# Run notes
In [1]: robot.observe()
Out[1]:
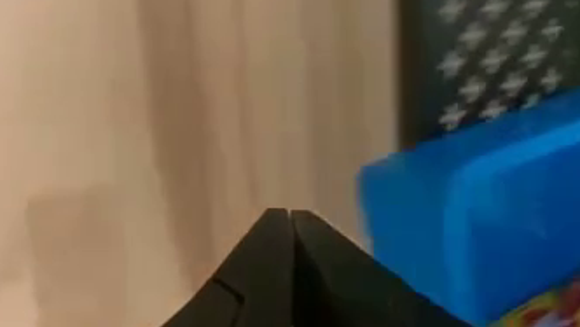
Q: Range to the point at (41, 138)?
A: around 10.1 inches
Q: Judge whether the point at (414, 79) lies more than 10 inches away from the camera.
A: no
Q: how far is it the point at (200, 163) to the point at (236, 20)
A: around 3.0 inches
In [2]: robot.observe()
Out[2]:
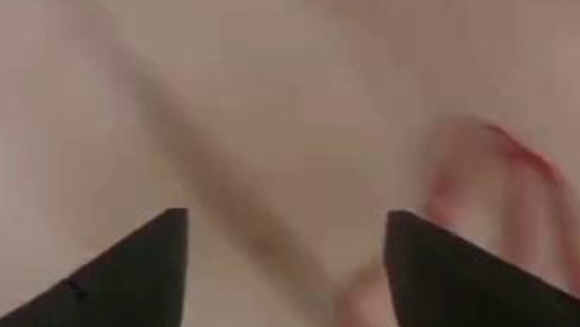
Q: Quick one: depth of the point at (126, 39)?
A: around 6.0 inches
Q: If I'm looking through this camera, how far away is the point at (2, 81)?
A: around 5.9 inches
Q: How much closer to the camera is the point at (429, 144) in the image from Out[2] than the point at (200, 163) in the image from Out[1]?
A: 5.0 inches
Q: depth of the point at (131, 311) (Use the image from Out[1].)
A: around 11.4 inches
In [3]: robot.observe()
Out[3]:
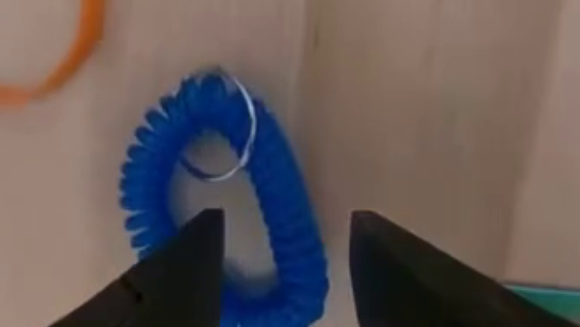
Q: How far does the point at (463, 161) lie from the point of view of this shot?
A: around 4.8 inches
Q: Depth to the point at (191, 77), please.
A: around 4.7 inches
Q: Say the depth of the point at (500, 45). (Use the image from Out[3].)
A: around 4.6 inches
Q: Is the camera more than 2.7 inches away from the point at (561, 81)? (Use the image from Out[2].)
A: yes
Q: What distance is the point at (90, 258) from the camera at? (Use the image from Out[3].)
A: around 5.3 inches
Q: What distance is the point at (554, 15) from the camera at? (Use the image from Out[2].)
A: around 6.3 inches
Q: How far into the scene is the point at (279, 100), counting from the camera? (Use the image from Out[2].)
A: around 6.1 inches
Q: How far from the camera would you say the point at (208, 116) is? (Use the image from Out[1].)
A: around 11.2 inches
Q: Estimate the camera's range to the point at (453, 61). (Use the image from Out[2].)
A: around 6.3 inches
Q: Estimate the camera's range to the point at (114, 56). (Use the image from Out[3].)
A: around 4.8 inches
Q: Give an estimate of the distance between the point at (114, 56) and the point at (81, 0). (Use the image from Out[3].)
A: around 0.6 inches
